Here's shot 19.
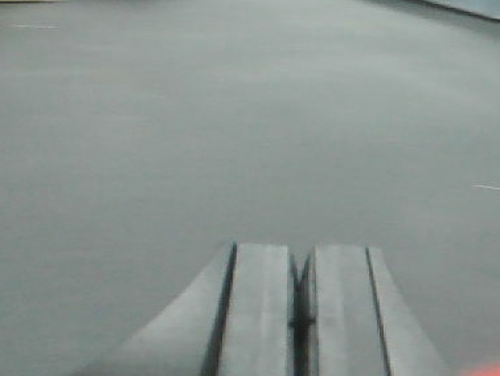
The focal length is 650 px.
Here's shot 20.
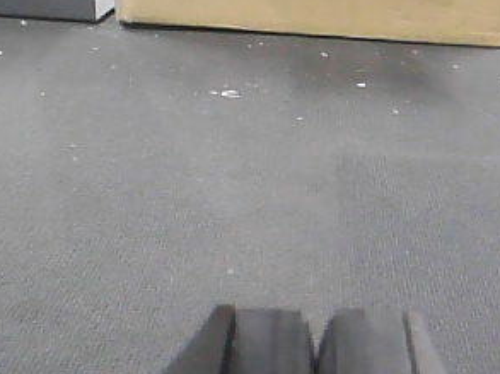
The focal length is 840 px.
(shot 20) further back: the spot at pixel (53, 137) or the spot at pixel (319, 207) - The spot at pixel (53, 137).
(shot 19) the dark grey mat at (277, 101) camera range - 64 centimetres.
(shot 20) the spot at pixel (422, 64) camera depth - 84 centimetres.
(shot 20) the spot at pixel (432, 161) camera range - 59 centimetres.
